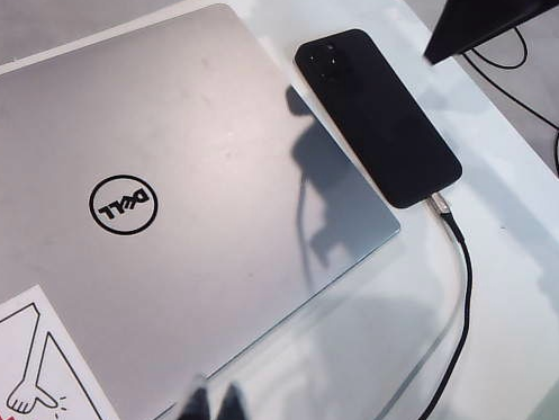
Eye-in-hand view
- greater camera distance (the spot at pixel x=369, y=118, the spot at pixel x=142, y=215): The spot at pixel x=369, y=118.
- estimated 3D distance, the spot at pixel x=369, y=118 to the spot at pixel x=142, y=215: 8.0 inches.
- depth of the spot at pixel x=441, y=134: 17.9 inches.
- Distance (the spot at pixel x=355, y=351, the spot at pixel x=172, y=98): 8.4 inches.
